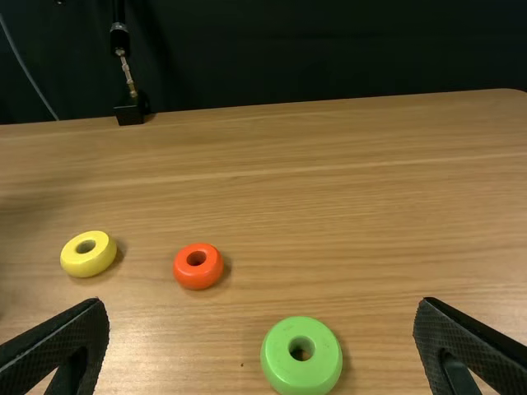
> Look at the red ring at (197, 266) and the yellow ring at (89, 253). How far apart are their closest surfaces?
2.7 inches
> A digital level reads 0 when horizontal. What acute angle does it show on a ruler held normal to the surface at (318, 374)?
88 degrees
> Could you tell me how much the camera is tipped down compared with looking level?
37 degrees
